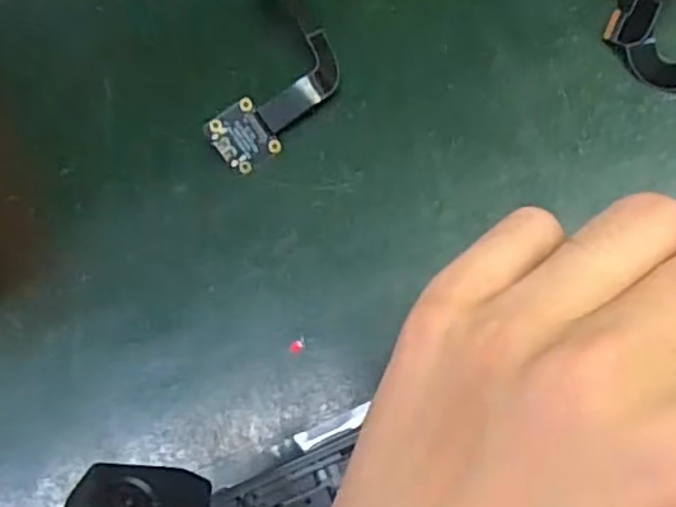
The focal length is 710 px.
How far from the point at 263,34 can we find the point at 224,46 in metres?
0.015

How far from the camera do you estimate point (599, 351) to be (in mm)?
126

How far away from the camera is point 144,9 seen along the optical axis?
0.892ft

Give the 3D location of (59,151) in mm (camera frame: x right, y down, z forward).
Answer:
(-100, -36, 271)

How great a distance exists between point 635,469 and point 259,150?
17.2cm

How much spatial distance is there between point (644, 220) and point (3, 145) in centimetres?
22.5

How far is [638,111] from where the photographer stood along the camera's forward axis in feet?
0.764

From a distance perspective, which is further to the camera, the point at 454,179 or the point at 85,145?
the point at 85,145

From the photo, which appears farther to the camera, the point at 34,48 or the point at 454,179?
the point at 34,48

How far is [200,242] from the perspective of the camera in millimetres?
254

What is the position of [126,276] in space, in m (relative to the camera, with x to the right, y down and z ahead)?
(-0.073, 0.008, 0.257)

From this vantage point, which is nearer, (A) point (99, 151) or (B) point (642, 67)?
(B) point (642, 67)

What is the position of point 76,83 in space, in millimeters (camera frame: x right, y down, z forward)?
(-93, -61, 273)

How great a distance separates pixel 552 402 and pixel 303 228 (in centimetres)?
13.6

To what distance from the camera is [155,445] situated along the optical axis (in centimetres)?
24.2

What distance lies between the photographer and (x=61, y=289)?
0.261m

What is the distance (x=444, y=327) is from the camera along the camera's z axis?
0.512ft

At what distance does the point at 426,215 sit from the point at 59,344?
0.445ft

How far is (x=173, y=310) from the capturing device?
251 mm

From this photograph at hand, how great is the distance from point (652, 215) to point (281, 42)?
0.497 ft

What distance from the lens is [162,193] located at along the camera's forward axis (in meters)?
0.261
